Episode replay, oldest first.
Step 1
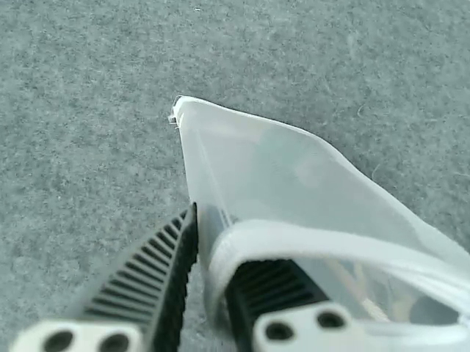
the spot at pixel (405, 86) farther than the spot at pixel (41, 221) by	5.8 cm
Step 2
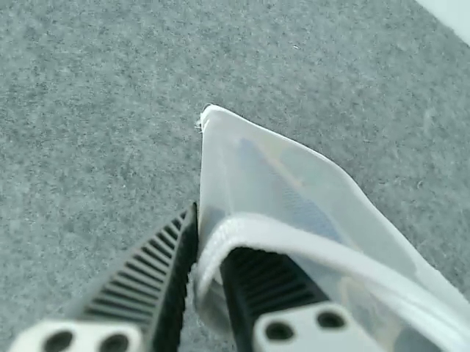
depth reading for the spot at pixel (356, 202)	27.4 cm
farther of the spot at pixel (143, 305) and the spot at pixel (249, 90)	the spot at pixel (249, 90)
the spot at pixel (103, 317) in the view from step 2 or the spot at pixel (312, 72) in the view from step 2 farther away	the spot at pixel (312, 72) in the view from step 2
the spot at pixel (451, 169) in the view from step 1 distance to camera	29.4 cm
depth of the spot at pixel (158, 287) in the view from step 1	8.9 cm
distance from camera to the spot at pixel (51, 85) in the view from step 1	26.2 cm
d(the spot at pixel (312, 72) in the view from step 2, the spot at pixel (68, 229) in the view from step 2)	23.7 cm
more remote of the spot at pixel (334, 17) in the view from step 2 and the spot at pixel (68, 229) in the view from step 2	the spot at pixel (334, 17) in the view from step 2
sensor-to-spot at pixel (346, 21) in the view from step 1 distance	30.7 cm
